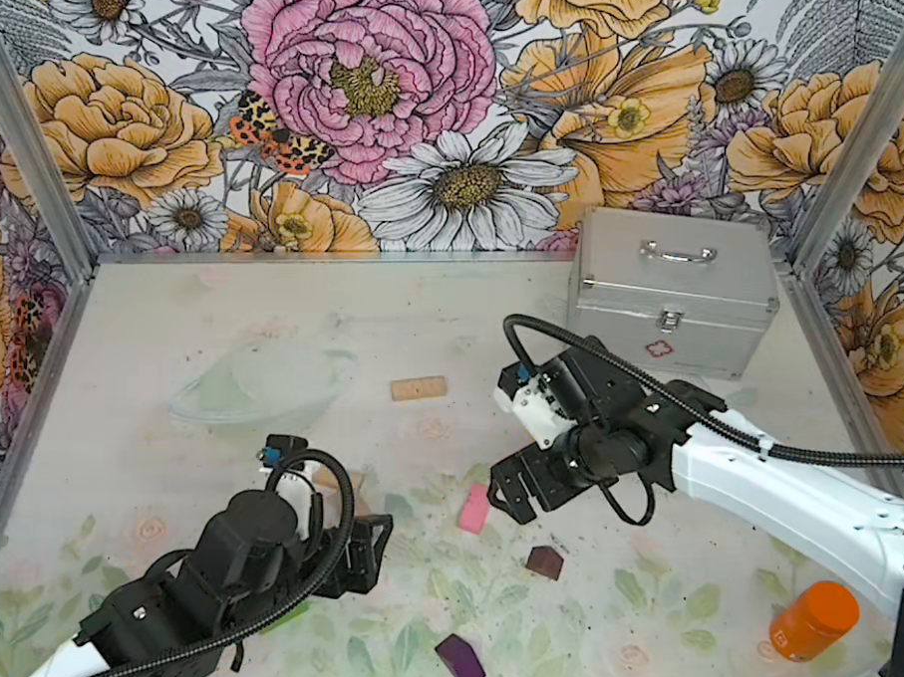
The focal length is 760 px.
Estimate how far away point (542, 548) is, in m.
0.923
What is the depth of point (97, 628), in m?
0.544
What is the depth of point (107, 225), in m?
1.233
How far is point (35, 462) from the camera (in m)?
1.003
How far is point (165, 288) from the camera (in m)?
1.230
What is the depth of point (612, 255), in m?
1.034
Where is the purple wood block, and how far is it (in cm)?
(459, 658), 83.3 cm
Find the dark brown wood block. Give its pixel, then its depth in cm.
(543, 559), 89.5 cm
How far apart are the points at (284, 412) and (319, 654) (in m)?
0.328
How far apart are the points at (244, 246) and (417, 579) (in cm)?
63.7
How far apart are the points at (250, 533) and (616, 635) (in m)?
0.507
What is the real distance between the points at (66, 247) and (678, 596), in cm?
103.8
